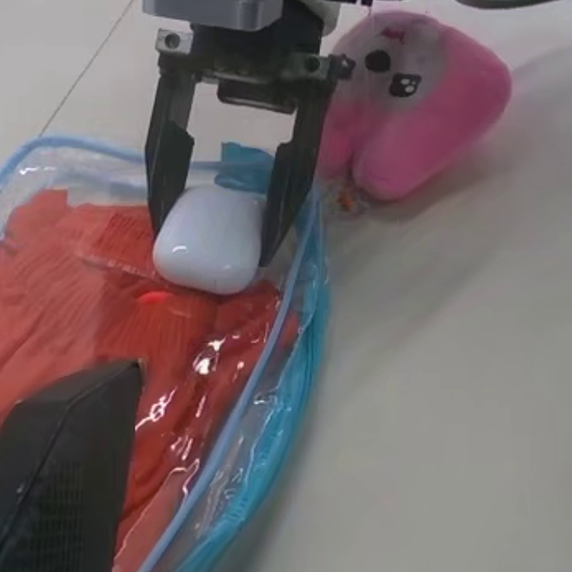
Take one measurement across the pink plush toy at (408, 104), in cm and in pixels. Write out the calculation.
Real size ≈ 8.7 cm
Edge pixels: (370, 194), (443, 25)
Size in pixels = √((443 - 370)² + (194 - 25)²) = 184 px
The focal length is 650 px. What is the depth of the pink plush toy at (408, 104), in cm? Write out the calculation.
Depth = focal length · real size / size in pixels = 650 · 8.7 / 184 = 30.7 cm
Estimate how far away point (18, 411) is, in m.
0.077
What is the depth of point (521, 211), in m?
0.306
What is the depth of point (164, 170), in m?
0.265
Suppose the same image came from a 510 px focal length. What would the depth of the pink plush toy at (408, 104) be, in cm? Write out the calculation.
Depth = focal length · real size / size in pixels = 510 · 8.7 / 184 = 24.1 cm
